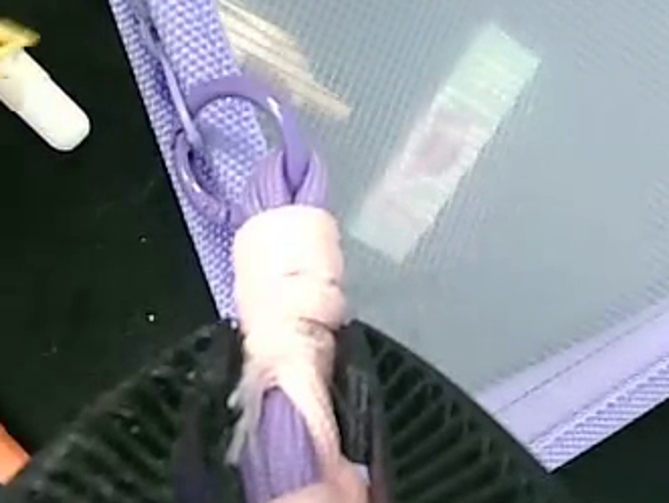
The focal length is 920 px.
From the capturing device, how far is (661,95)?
234mm

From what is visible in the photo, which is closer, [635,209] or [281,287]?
[281,287]

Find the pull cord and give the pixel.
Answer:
(290, 263)

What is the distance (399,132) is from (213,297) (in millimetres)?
63

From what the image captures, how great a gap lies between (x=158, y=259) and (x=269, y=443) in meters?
0.12

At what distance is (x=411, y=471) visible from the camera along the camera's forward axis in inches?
4.05

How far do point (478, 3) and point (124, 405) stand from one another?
6.01 inches

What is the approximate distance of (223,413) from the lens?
12.0cm

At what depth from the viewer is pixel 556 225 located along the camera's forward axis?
23.7cm

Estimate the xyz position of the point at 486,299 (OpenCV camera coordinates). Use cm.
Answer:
(4.0, 1.3, 23.9)

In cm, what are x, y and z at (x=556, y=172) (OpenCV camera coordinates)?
(5.7, -2.0, 23.5)

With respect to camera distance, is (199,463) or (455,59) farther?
(455,59)

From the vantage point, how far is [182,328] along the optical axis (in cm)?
23.4

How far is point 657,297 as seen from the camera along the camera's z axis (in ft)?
0.80

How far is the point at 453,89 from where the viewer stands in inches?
9.01

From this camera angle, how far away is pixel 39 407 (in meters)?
0.23

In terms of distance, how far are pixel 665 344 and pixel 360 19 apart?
0.385ft

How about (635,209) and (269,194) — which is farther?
(635,209)
